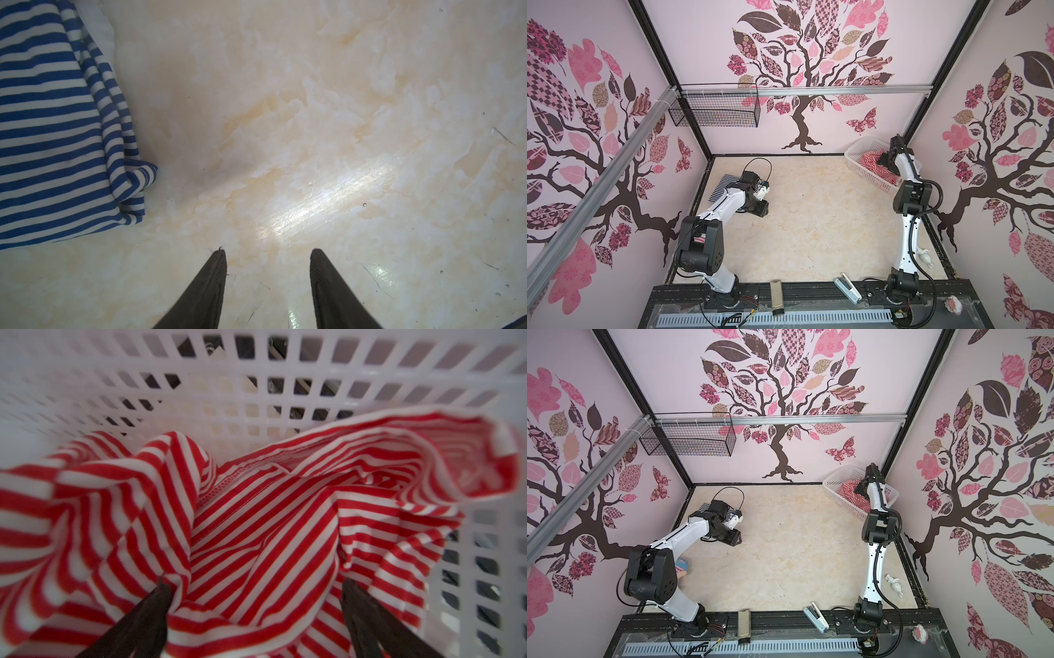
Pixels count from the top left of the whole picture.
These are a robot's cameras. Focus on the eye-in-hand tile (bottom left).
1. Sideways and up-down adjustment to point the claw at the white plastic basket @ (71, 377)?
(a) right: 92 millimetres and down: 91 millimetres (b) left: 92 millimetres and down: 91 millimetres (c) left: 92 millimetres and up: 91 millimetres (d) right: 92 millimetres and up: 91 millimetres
(c)
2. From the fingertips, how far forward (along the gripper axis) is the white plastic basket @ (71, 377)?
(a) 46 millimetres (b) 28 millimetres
(a)
